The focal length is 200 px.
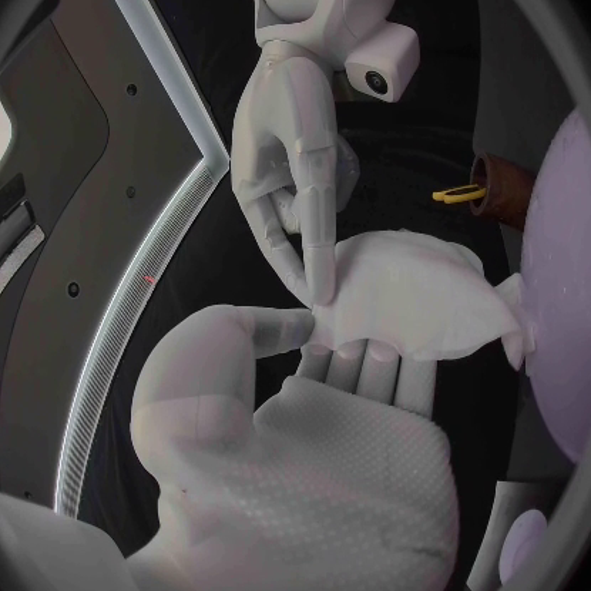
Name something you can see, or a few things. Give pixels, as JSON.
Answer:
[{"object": "balloon", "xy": [570, 274]}, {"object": "mask", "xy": [415, 295]}]

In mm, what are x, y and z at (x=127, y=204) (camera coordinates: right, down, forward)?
(-974, -423, 816)

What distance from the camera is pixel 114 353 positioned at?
88.4 centimetres

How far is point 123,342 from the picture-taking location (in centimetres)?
92.8

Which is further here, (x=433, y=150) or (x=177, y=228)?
(x=177, y=228)

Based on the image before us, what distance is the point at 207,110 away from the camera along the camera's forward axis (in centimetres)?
103.6

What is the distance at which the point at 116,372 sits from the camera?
3.021ft

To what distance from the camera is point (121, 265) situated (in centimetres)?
86.8

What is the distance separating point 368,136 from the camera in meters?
0.862

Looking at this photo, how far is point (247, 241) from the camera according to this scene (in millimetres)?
918

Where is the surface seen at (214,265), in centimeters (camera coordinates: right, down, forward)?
(-41.9, -12.4, 94.1)

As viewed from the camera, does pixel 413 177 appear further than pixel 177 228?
No

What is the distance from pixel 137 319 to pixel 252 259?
899 mm

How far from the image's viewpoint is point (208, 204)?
3.942 feet

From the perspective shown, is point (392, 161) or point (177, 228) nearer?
point (392, 161)

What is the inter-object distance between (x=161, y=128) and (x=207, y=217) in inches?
22.26

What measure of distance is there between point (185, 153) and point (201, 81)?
431 mm

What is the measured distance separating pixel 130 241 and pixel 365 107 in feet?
4.762
